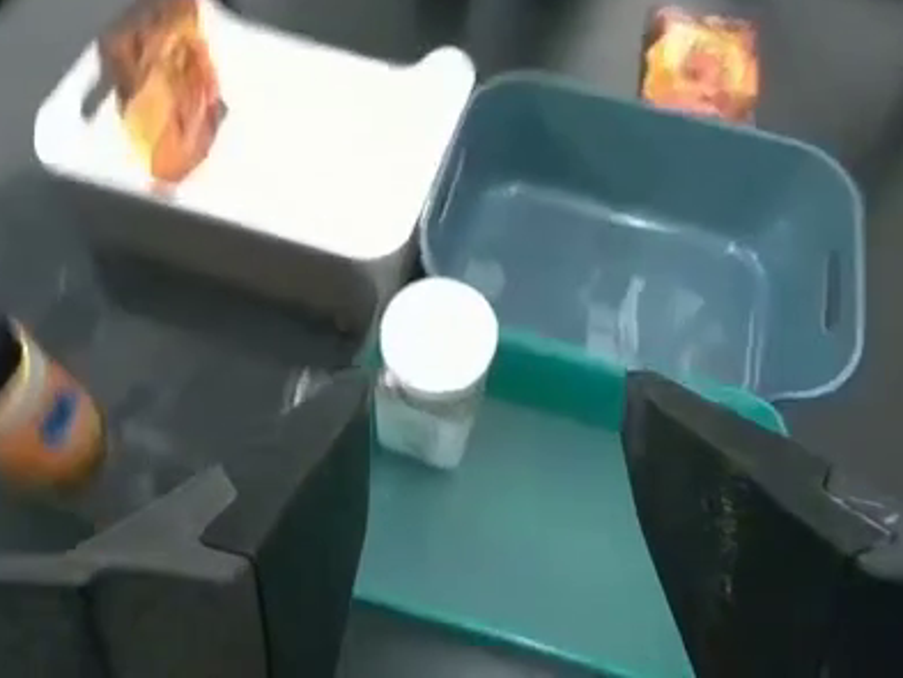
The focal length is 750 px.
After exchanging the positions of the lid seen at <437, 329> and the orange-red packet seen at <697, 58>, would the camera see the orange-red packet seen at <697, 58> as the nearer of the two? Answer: yes
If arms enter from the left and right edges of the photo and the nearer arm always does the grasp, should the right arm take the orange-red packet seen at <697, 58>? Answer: yes
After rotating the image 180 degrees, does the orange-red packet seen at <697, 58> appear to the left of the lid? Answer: yes
